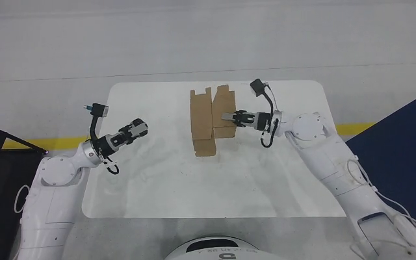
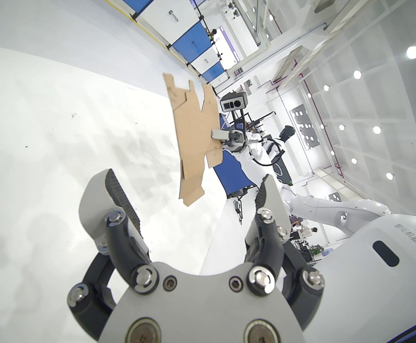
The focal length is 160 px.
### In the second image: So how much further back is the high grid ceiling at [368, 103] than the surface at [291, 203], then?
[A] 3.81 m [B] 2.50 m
A

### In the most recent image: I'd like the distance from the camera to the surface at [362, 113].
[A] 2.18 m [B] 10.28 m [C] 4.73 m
C

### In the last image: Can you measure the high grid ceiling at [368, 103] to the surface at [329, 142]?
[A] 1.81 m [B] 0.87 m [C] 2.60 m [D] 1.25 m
C

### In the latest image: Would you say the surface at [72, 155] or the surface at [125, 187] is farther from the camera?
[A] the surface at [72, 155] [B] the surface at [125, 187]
B

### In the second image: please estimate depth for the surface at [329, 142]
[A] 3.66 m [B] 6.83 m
B

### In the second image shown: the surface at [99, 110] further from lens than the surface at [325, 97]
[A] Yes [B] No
B

